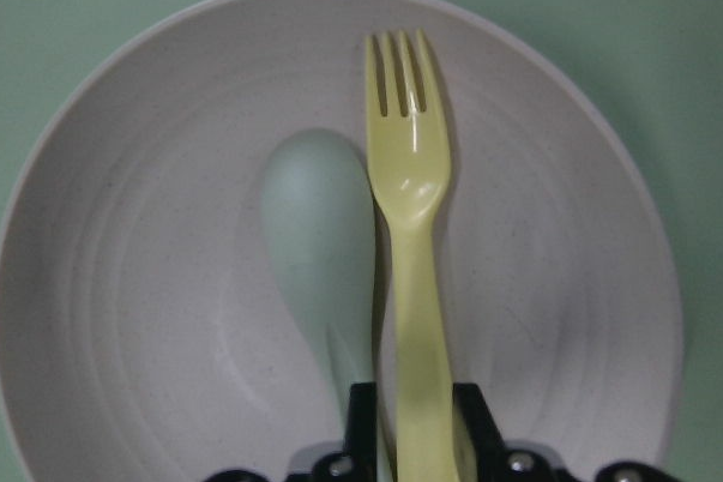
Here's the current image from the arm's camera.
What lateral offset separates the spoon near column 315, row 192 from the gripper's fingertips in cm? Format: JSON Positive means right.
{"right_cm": -2.9}
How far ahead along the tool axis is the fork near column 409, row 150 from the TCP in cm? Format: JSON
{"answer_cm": 1.4}
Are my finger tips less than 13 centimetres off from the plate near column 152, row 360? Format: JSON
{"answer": true}
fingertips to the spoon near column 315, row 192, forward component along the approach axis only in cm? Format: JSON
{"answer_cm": 1.2}
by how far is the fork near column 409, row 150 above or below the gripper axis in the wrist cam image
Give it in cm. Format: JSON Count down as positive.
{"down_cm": -7.7}
